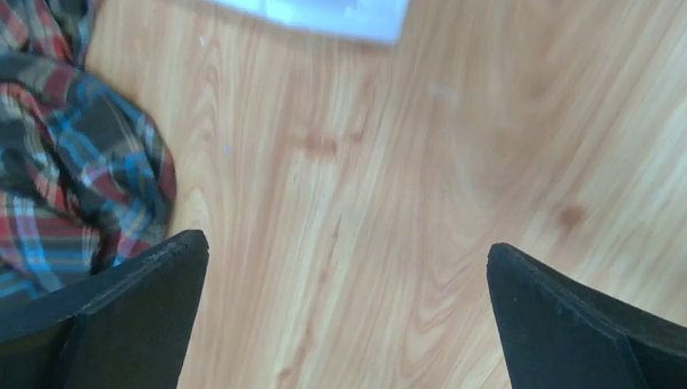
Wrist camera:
Q: Tell me which of pixel (615, 1) and pixel (381, 274) is more distant from the lens.
A: Pixel (381, 274) lies farther out.
Q: What's the range from the camera to pixel (316, 361)? (in centimeters)
A: Close to 40.8 cm.
Q: What depth does the camera see pixel (317, 205) at? (in centimeters)
A: Around 36.1 cm.
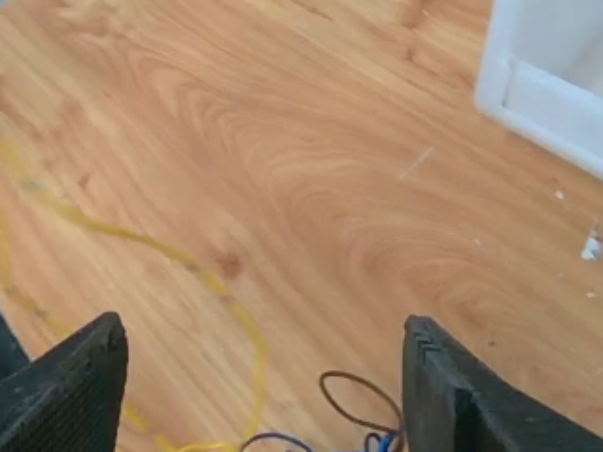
Q: Tell me which of pixel (511, 224) and pixel (494, 437) is more distant from the lens.
A: Pixel (511, 224) lies farther out.
Q: What's the range from the camera to pixel (600, 409)? (in centimeters)
A: Close to 30.3 cm.
Q: What depth does the camera see pixel (369, 382) at? (in centimeters)
A: Around 34.9 cm.
